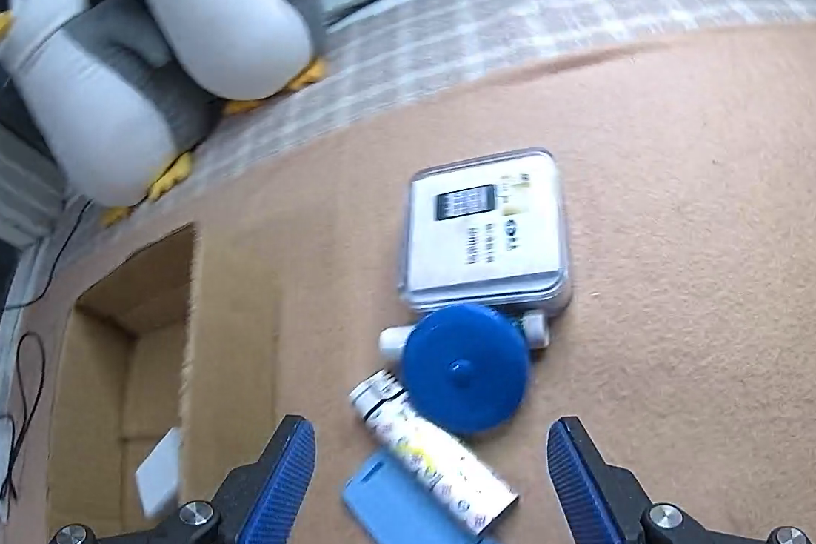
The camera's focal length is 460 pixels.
Query: Imagine wiping the image blank with a sideways stroke beginning at the left border. Does the cardboard box at [169, 341] vanish ahead of the centre point?
Result: yes
Query: Splitting the image down the middle, would the left piece hold less or more of the cardboard box at [169, 341] than the right piece?
Result: more
